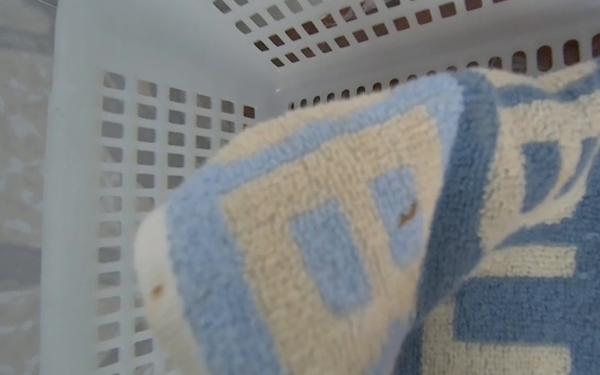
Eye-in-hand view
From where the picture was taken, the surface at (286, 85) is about 0.20 m away.
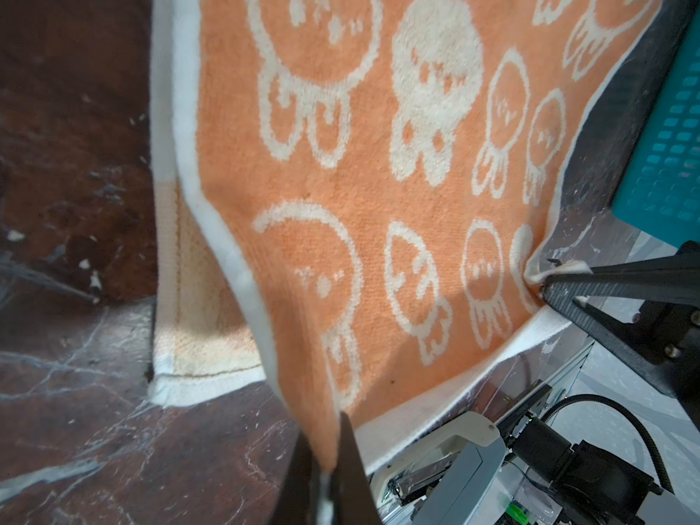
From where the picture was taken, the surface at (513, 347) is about 0.19 m away.
